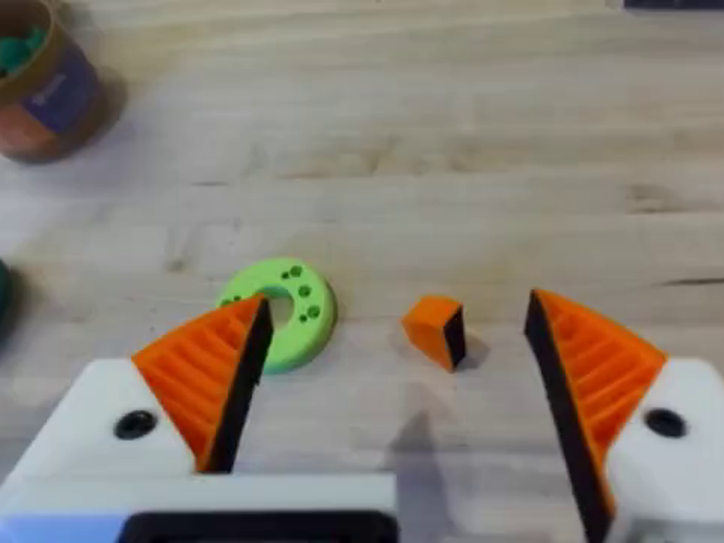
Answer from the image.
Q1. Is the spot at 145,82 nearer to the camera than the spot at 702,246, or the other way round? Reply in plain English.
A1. Pretty sure it's the spot at 702,246.

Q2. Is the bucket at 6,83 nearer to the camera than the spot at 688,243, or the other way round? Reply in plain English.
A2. Pretty sure it's the spot at 688,243.

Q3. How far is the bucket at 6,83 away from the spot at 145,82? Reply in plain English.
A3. About 14 cm, straight-line.

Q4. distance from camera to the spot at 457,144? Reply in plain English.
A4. 47 cm or so.

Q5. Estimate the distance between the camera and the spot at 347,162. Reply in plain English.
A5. Depth: 49 cm.

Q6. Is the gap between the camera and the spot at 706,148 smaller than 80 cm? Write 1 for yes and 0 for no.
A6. 1

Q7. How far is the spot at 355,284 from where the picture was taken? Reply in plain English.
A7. I'd estimate 43 cm.

